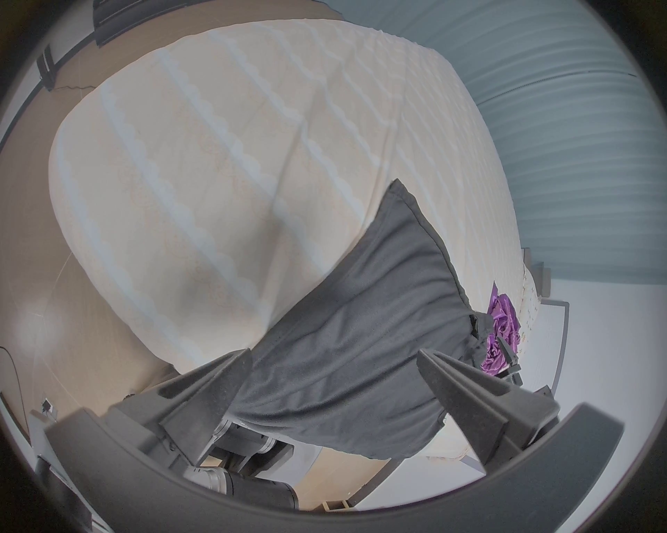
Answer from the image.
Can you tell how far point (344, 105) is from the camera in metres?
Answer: 0.192 metres
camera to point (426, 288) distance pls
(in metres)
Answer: 0.263 metres
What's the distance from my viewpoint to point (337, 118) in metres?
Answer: 0.187 metres
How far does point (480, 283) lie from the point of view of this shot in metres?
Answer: 0.416 metres
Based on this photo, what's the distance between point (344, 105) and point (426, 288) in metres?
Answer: 0.291 metres
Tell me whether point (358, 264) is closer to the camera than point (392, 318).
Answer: yep
